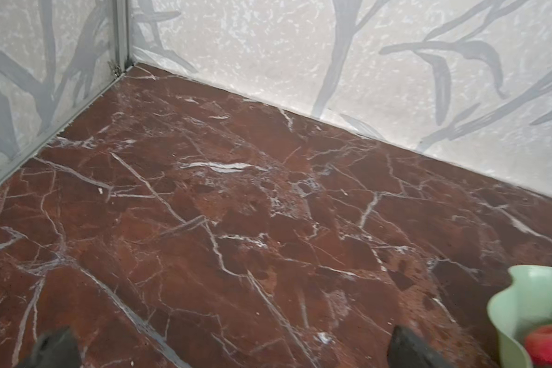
[request] lateral offset of the bowl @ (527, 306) from the gripper fingers? Answer in cm.
[reply] right 30.5 centimeters
[request] How far ahead of the fingertips, in the direction they point, is the bowl? Answer in cm.
[reply] 16.1 centimeters
